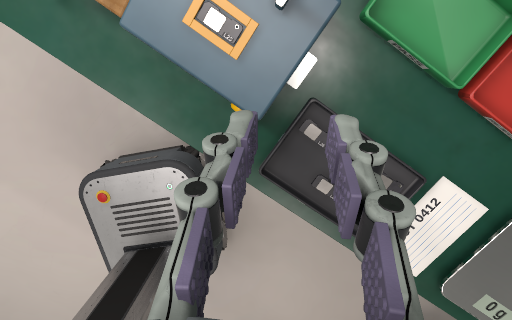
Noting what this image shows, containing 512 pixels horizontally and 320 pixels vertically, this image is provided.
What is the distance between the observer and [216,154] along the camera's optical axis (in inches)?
4.70

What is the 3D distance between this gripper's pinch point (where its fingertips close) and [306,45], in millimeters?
165

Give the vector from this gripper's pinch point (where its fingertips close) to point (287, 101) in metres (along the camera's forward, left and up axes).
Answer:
(0.204, -0.020, 0.064)

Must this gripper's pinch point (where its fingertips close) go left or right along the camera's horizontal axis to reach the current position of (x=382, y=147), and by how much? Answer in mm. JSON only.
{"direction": "right", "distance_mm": 34}

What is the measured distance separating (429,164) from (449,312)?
23.1 centimetres

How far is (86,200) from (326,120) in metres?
0.928

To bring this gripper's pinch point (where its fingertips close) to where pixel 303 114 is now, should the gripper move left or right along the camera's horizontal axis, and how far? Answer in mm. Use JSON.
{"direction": "right", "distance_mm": 39}

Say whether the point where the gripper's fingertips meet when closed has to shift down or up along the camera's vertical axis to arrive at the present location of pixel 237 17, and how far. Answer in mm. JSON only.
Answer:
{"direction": "up", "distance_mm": 122}

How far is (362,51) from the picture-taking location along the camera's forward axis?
1.056 feet

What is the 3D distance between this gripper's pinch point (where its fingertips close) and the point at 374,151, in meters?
0.038

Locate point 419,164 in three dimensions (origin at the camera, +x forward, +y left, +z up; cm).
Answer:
(35.7, -19.8, -0.5)

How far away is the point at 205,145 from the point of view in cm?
12.1

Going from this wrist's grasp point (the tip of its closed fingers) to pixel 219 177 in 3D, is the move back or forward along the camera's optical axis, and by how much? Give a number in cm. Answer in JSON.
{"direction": "back", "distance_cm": 2.9}

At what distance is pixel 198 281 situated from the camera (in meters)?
0.080

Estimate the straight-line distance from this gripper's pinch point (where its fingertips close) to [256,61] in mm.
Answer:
162

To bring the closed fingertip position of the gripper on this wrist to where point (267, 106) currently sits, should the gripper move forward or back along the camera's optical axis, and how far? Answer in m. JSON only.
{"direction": "forward", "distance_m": 0.148}

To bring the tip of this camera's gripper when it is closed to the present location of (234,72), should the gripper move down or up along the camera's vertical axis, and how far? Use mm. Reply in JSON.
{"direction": "up", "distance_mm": 78}

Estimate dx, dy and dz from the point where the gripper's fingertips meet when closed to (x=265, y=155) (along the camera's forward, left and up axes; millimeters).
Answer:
(226, 5, 1)

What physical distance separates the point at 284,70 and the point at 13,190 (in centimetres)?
148.2

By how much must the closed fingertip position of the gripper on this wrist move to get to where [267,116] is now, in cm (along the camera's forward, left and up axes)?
(21.1, 0.3, 4.7)
